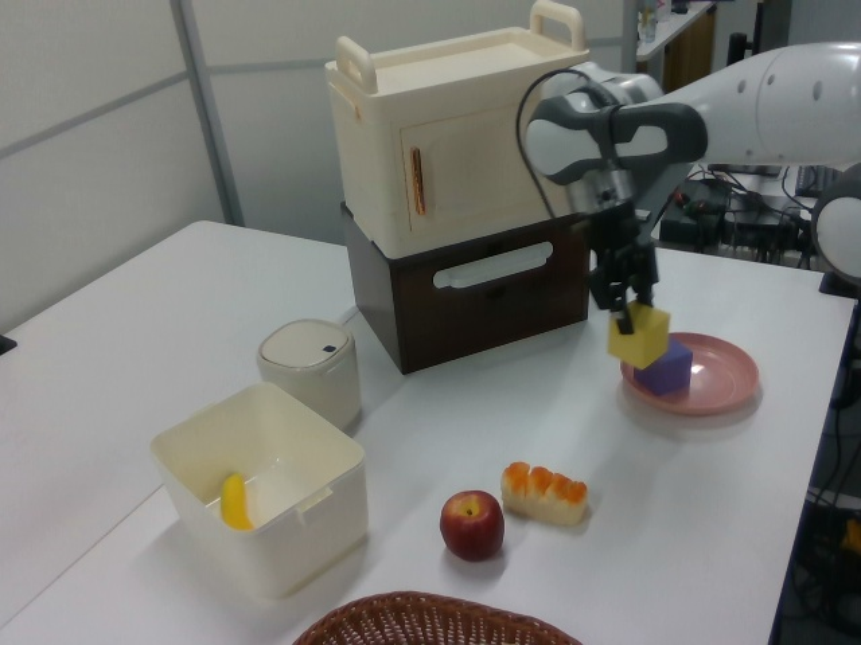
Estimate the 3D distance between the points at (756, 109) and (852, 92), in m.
0.090
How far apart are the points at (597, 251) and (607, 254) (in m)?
0.014
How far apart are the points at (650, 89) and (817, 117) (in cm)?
29.5
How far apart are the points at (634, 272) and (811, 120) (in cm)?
43.3
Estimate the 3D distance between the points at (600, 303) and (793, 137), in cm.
40.7
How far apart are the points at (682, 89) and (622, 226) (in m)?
0.281
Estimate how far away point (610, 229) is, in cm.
107.3
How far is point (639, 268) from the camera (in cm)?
111.7
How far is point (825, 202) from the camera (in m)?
0.662
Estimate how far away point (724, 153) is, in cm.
79.5
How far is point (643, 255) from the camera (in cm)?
114.6
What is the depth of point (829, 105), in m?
0.684
